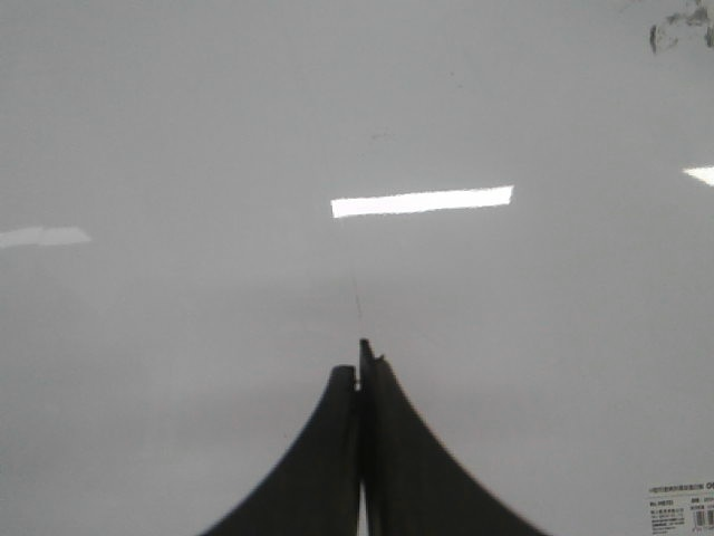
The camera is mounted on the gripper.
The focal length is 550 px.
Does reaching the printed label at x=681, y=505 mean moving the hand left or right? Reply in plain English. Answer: My answer: right.
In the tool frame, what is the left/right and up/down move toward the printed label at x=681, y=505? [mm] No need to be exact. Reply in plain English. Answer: Move 168 mm right and 154 mm down.
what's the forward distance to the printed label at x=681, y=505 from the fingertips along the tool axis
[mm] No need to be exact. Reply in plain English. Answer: Close to 129 mm.
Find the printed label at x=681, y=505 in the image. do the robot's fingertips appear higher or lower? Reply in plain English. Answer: The robot's fingertips are higher in the image.
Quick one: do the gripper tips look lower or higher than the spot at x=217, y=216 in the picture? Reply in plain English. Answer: The gripper tips are lower in the picture.
